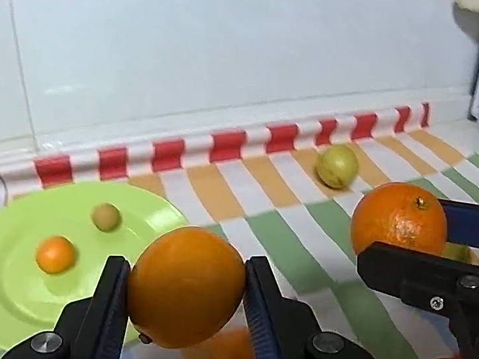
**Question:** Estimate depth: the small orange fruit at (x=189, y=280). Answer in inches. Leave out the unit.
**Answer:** 4.2

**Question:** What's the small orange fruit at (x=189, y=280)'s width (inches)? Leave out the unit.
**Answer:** 1.2

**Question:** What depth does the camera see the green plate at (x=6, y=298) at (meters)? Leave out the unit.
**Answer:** 0.309

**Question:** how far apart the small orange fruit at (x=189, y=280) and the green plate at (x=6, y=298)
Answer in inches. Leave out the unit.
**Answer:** 10.5

